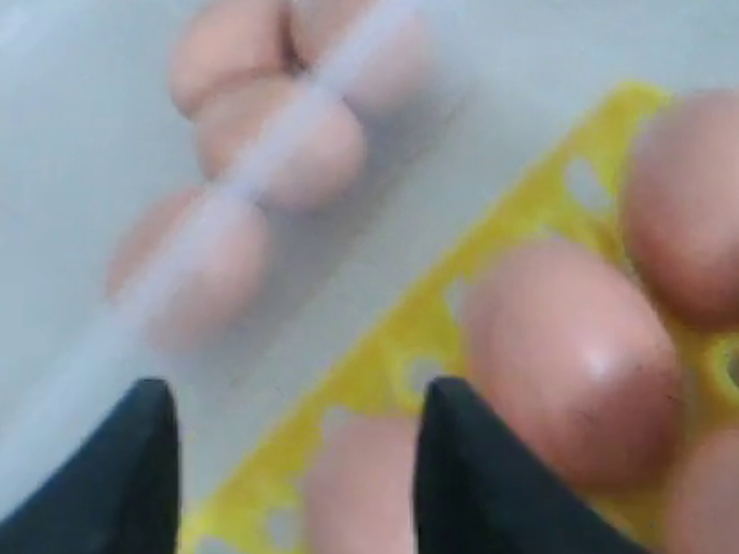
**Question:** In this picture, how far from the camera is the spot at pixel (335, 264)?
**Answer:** about 29.1 cm

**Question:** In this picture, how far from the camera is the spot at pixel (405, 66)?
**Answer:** about 26.9 cm

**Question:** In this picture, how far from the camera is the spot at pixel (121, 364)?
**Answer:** about 24.3 cm

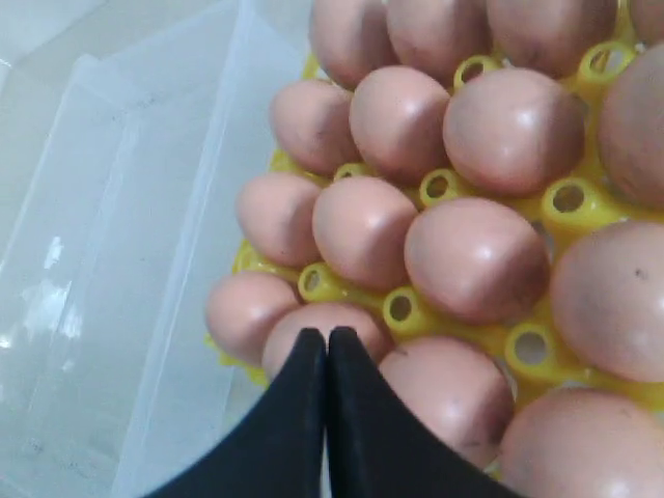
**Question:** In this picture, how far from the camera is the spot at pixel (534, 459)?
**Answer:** about 13.1 cm

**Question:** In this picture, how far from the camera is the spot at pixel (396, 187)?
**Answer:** about 21.9 cm

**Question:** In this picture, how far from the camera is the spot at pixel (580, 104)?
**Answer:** about 17.4 cm

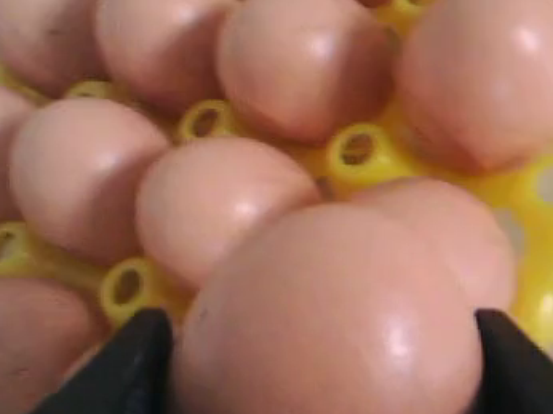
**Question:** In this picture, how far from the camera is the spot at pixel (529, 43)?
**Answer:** about 16.2 cm

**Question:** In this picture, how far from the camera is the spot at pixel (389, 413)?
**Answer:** about 9.0 cm

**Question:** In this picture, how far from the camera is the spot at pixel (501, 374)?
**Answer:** about 9.8 cm

